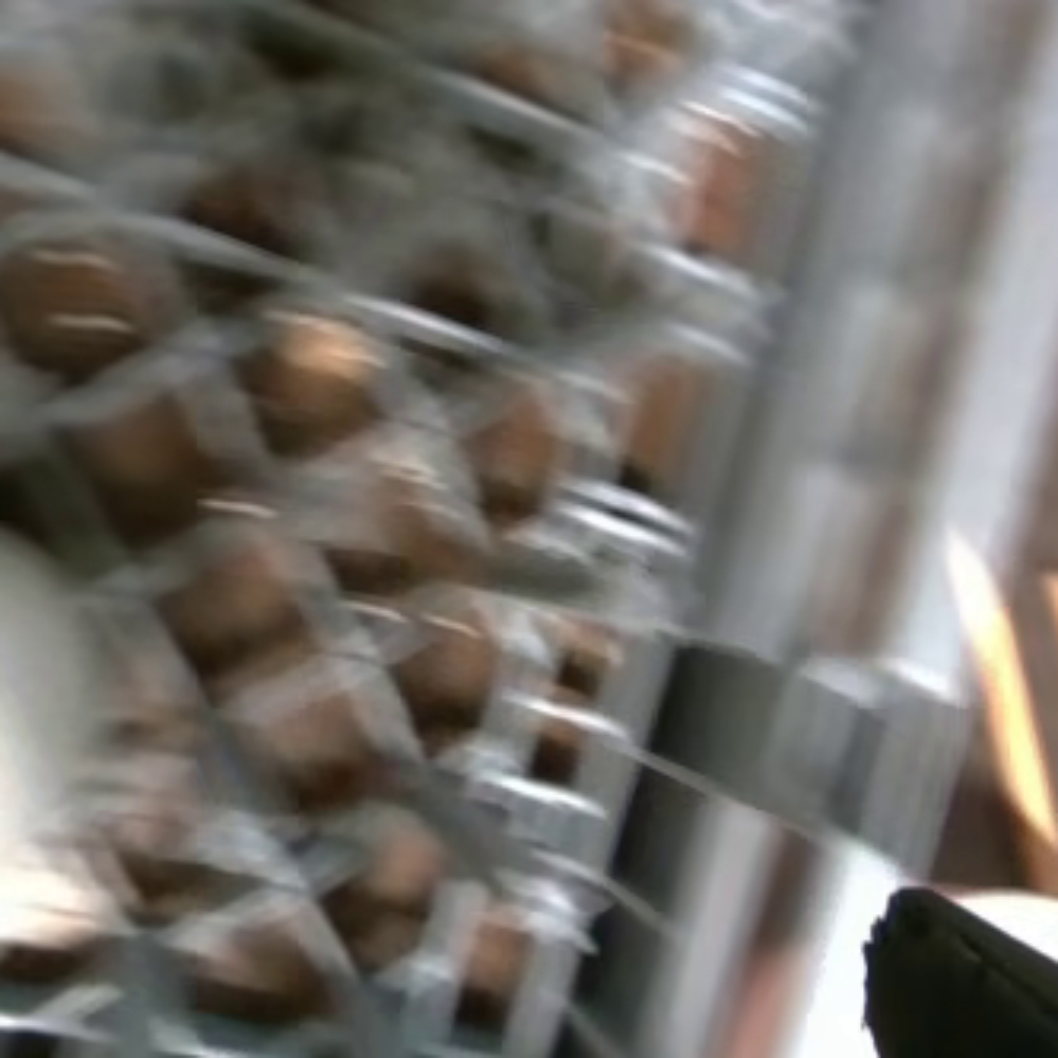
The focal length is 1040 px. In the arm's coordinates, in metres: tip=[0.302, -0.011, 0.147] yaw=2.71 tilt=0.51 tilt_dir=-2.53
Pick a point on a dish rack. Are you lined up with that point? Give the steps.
Dish rack: pixel (868, 325)
Going straight down, the gripper lands at: (227, 703)
Offset right in the image ≈ 0.125 m
Offset up in the image ≈ 0.084 m
Image right, in the arm's axes = (cos(yaw), sin(yaw)) = (cos(2.71), sin(2.71)) = (-0.908, 0.418)
Image up, in the arm's axes = (-sin(yaw), cos(yaw)) = (-0.418, -0.908)
Move = offset right × image right + offset up × image up = 0.125 × (-0.908, 0.418) + 0.084 × (-0.418, -0.908) = (-0.149, -0.024) m
Goal = tip + move = (0.302, -0.011) + (-0.149, -0.024) = (0.153, -0.035) m
Distance to move = √((-0.149)² + (-0.024)²) = 0.151 m
Lined up (within 0.02 m)? 0.151 ≥ 0.02, so no
